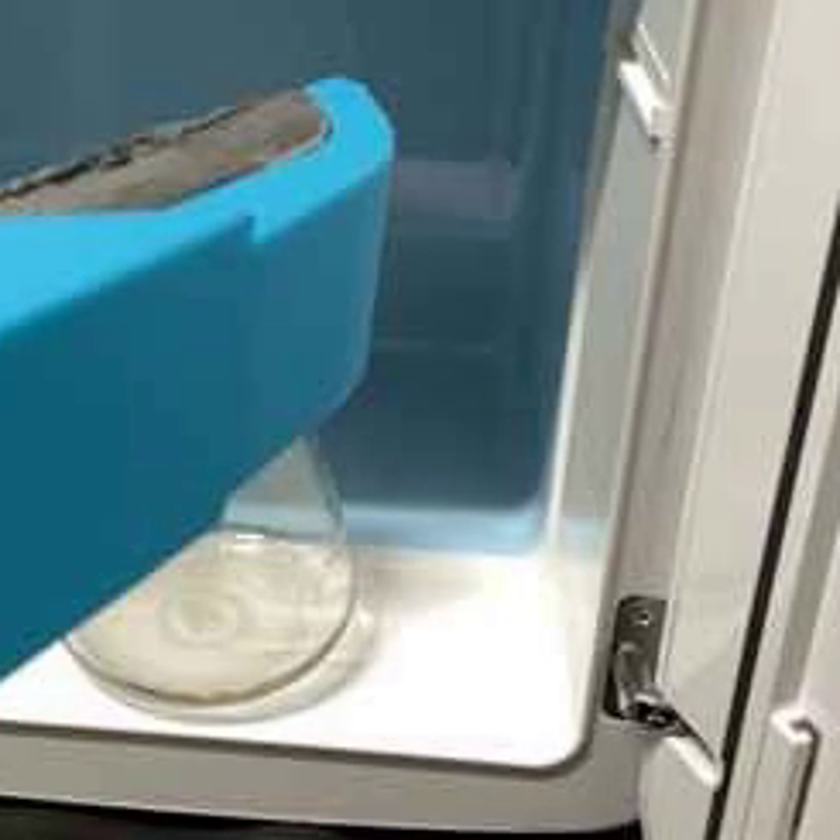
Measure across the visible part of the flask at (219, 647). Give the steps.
True size ≈ 6.9 cm
Opposite edges: (148, 709), (346, 540)
Size in pixels = √((346 − 148)² + (709 − 540)²) = 260 px
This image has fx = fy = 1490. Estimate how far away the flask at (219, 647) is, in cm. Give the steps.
Distance = focal length × true size ÷ size in pixels = 1490 × 6.9 ÷ 260 = 39.5 cm
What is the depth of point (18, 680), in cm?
37.7
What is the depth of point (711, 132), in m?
0.287
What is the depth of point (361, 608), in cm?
40.4
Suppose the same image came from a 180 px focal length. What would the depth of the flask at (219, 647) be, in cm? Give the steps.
Distance = focal length × true size ÷ size in pixels = 180 × 6.9 ÷ 260 = 4.8 cm
